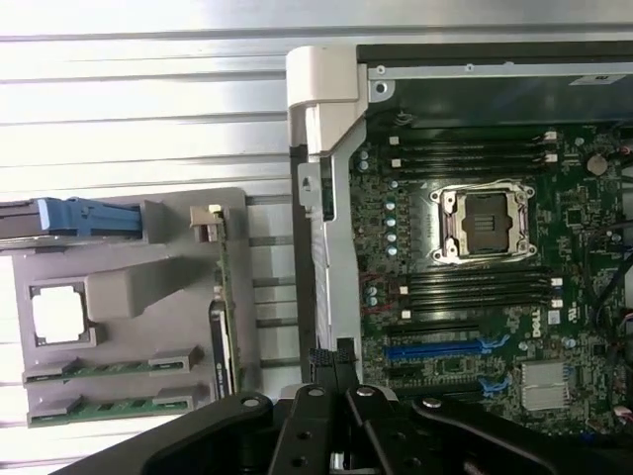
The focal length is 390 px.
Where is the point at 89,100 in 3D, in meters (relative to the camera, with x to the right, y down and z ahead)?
(-0.214, -0.134, 0.365)

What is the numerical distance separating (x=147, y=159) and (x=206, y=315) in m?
0.16

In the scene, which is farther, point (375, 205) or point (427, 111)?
point (375, 205)

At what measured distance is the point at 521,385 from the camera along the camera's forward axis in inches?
14.68

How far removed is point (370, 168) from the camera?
361 mm

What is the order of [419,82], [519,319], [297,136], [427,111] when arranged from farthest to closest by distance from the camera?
[519,319] > [427,111] > [297,136] > [419,82]

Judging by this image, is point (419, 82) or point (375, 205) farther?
point (375, 205)

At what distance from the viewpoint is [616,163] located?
377mm

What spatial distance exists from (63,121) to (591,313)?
541 mm

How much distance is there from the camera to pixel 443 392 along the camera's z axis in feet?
1.22

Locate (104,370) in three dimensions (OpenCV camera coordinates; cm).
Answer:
(-19.3, 11.7, 35.2)

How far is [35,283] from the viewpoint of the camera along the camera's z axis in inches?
13.66

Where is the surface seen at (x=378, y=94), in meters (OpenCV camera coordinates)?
(0.034, -0.081, 0.214)

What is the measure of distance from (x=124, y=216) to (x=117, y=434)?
0.740 feet

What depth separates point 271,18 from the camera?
1.222 feet

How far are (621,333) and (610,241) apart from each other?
0.09 metres

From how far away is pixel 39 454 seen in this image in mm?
371

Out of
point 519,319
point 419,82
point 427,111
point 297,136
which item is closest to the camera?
point 419,82

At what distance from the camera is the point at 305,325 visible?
0.37 m

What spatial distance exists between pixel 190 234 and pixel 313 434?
1.015 feet

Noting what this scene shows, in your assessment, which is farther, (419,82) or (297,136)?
(297,136)

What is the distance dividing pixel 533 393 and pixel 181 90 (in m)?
0.45

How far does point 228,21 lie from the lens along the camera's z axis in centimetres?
37.1
